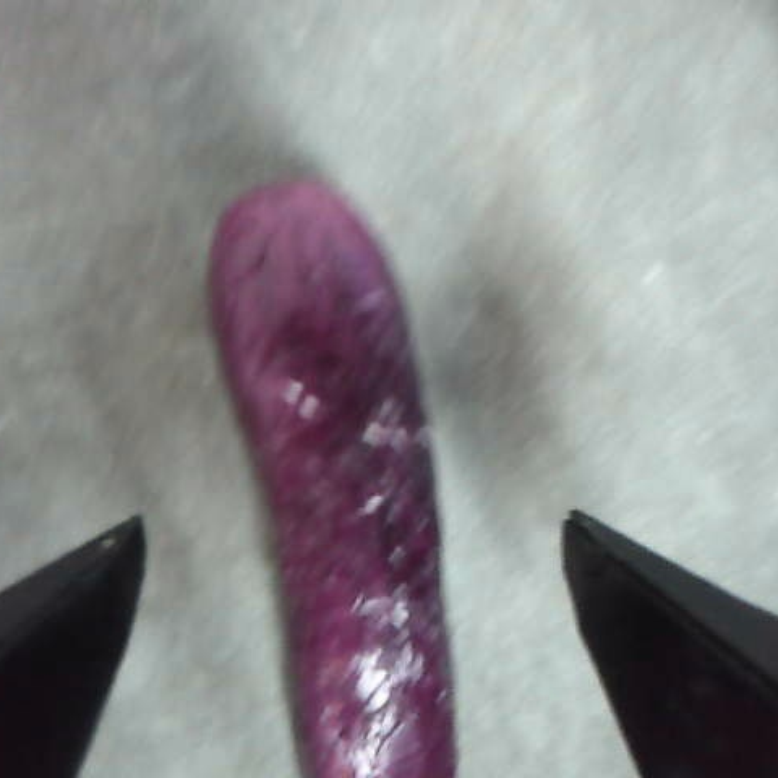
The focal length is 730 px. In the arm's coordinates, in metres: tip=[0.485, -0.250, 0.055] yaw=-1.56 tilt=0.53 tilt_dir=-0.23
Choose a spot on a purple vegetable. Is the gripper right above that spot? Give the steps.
Purple vegetable: pixel (312, 328)
Where the gripper would land: (353, 538)
Error right in the picture ≈ -0.009 m
Error up in the picture ≈ 0.038 m
Picture right, in the arm's axes = (cos(yaw), sin(yaw)) = (cos(-1.56), sin(-1.56)) = (0.011, -1.000)
Picture up, in the arm's axes = (-sin(yaw), cos(yaw)) = (1.000, 0.011)
Move = error right * picture right + error up * picture up = -0.009 * (0.011, -1.000) + 0.038 * (1.000, 0.011) = (0.038, 0.009) m
New position = tip + move = (0.485, -0.250) + (0.038, 0.009) = (0.523, -0.241) m
Distance to move = sqrt(0.038^2 + 0.009^2) = 0.039 m
Lined up (within 0.02 m)? 0.039 >= 0.02, so no
